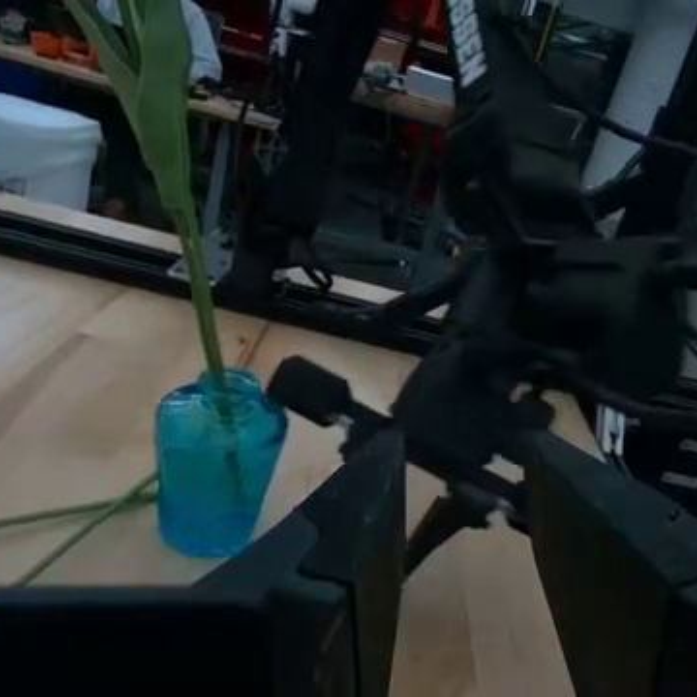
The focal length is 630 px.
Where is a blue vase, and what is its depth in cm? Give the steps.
Location: (217, 448)
Edges: (157, 463), (275, 463)
Apparent size = 275 - 157 = 118 px
Real size ≈ 5.9 cm
Distance = focal length × real size / apparent size = 630 × 5.9 / 118 = 31.5 cm
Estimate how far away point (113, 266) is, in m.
0.627
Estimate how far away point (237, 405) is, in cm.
32.6
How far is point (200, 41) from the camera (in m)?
2.739
